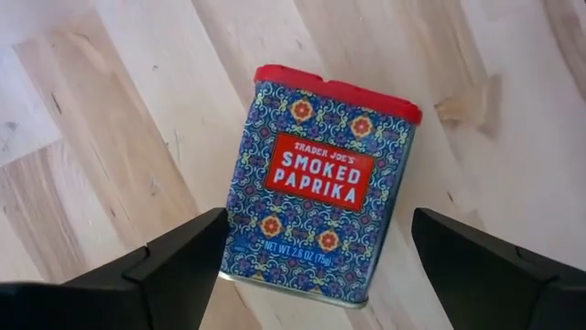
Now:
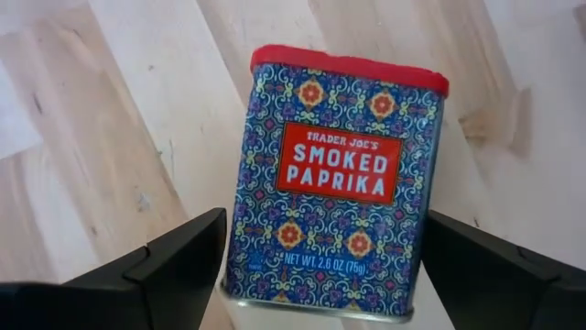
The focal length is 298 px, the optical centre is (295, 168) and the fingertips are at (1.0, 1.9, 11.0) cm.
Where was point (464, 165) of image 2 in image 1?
[439, 146]
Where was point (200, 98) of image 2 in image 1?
[201, 94]
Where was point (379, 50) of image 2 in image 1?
[362, 47]
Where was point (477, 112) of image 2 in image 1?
[451, 98]
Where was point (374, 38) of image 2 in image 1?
[357, 36]
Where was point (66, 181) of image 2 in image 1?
[86, 170]
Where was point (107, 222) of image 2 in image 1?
[124, 205]
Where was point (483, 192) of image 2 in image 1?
[457, 170]
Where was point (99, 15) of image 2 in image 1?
[106, 21]
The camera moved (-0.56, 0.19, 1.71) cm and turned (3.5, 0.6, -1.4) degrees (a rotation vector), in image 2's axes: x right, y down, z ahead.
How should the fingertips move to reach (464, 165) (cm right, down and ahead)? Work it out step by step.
In image 1: (439, 146)
Lens distortion: small
Corrected for the turn = (439, 146) rotated by (-3.5, -0.6, 1.4) degrees = (435, 168)
Shift in x = 435 − 464 = -29 px
Pixels from centre = 435 − 295 = 140 px
Depth = (focal length × move right − pixels from centre × move ahead) ÷ shift = (298 × (-0.56) − 140 × 1.71) ÷ (-29) = (-166.88 − 239.4) ÷ (-29) = -406.28 ÷ (-29) = 14.0 cm
Right of the camera = (x − centre x) × depth ÷ focal length = (464 − 295) × 14.0 ÷ 298 = 7.9 cm
Down from the camera = (y − centre y) × depth ÷ focal length = (165 − 168) × 14.0 ÷ 298 = -0.1 cm
Offset = (right, down, depth) − fingertips = (7.9, -0.1, 14.0) − (1.0, 1.9, 11.0) = (6.9, -2.0, 3.0) cm
Between the fingers? no
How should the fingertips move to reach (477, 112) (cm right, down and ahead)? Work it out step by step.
In image 1: (451, 98)
Lens distortion: small
Corrected for the turn = (451, 98) rotated by (-3.5, -0.6, 1.4) degrees = (447, 121)
Shift in x = 447 − 477 = -30 px
Pixels from centre = 447 − 295 = 152 px
Depth = (focal length × move right − pixels from centre × move ahead) ÷ shift = (298 × (-0.56) − 152 × 1.71) ÷ (-30) = (-166.88 − 259.92) ÷ (-30) = -426.8 ÷ (-30) = 14.2 cm
Right of the camera = (x − centre x) × depth ÷ focal length = (477 − 295) × 14.2 ÷ 298 = 8.7 cm
Down from the camera = (y − centre y) × depth ÷ focal length = (112 − 168) × 14.2 ÷ 298 = -2.7 cm
Offset = (right, down, depth) − fingertips = (8.7, -2.7, 14.2) − (1.0, 1.9, 11.0) = (7.7, -4.6, 3.2) cm
Between the fingers? no
